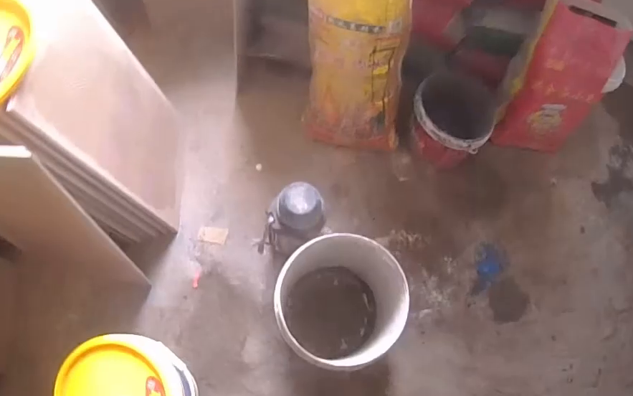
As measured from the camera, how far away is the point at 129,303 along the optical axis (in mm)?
1187

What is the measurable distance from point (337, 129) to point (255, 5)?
465 mm

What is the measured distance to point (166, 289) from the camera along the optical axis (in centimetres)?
123.9

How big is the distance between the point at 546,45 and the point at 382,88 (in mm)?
507

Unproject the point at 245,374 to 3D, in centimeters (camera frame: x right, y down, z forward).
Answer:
(-19.0, 49.7, 116.7)

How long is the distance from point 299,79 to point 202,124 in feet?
1.20

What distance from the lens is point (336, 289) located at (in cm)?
129.0

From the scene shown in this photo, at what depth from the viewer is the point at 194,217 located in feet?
4.37

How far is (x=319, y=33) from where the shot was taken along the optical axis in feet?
3.51

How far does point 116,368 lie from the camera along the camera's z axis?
82.8cm

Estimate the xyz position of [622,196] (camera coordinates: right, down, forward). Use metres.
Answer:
(1.114, -0.042, 1.311)

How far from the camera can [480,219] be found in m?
1.38

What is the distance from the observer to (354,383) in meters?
1.17

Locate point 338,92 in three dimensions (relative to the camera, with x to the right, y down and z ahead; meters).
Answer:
(0.066, -0.285, 1.177)

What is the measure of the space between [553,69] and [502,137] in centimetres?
32.0

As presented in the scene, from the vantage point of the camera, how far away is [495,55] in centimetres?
123.0
